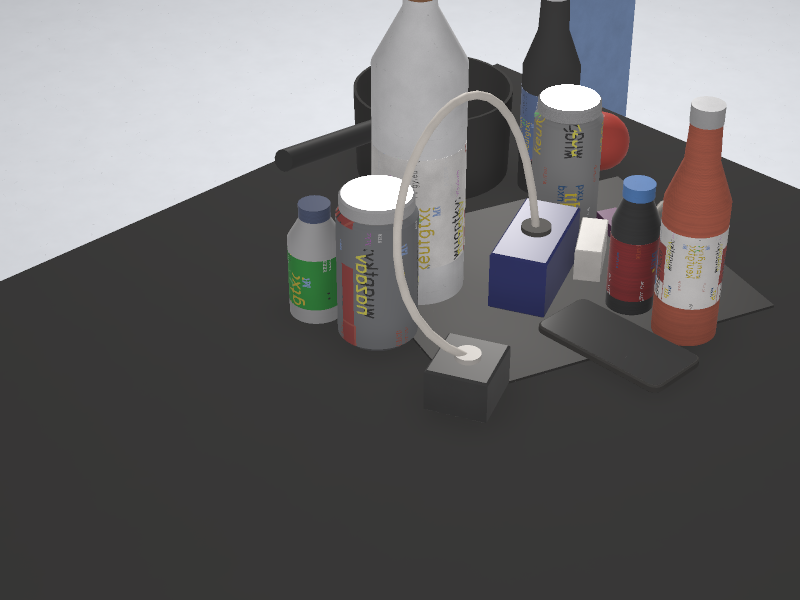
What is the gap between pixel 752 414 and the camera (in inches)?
56.02

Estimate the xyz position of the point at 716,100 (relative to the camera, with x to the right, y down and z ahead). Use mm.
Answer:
(271, -171, 1409)

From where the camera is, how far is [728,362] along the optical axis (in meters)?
1.488

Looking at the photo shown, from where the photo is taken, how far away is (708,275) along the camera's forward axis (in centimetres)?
146.5

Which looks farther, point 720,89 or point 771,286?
point 720,89

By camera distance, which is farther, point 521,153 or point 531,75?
point 531,75

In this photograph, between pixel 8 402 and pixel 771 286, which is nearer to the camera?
pixel 8 402

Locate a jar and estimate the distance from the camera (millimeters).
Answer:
(568, 147), 1594 millimeters

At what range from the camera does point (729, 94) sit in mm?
3818

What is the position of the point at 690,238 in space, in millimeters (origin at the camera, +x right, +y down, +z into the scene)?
(255, -54, 1443)

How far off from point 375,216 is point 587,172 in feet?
0.953

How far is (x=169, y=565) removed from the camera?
1262 millimetres

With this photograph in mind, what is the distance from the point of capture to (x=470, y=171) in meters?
1.720

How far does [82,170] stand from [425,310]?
2.096 m

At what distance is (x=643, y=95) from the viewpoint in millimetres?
3813

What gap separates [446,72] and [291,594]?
48.4 cm

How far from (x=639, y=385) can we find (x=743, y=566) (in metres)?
0.234

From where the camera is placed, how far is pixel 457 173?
1.503m
